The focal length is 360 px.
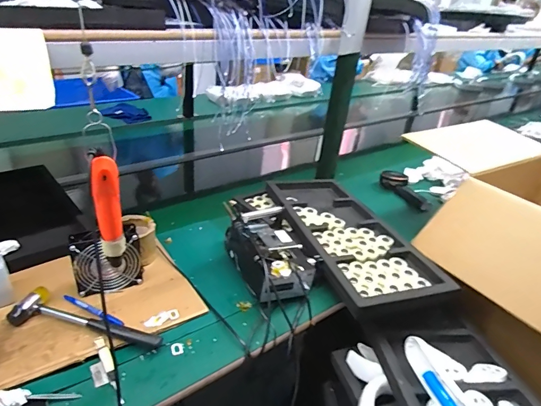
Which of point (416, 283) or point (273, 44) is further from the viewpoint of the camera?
point (273, 44)

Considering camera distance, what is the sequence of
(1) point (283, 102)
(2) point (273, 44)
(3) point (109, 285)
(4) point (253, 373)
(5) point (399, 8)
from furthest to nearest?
(1) point (283, 102) > (4) point (253, 373) > (5) point (399, 8) > (2) point (273, 44) > (3) point (109, 285)

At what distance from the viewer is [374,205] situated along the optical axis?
3.658ft

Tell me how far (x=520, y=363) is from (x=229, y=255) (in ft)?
2.165

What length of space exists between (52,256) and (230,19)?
1.980 ft

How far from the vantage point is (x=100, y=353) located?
538 millimetres

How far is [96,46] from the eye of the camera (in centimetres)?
57.8

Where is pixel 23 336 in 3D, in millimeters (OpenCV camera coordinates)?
(-396, 213, 545)

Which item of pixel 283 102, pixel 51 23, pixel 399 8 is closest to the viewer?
pixel 51 23

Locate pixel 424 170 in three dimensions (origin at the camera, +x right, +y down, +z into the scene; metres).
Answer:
(0.504, -0.106, 1.258)

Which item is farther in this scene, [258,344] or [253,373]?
[253,373]

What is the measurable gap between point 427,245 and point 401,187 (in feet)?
1.209

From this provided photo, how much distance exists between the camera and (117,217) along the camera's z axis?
0.537 m

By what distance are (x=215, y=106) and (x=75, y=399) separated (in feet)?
5.059

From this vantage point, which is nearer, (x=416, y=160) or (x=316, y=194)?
(x=316, y=194)

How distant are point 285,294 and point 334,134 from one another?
1.753ft

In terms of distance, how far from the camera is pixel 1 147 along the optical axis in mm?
1173

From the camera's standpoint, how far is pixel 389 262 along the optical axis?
2.508ft

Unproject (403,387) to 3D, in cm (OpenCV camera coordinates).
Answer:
(21.5, 30.1, 61.1)

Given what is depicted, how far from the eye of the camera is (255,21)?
78.6 centimetres

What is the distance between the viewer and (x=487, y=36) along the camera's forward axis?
56.73 inches

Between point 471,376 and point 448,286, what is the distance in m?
0.153

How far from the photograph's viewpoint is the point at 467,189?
0.784 meters
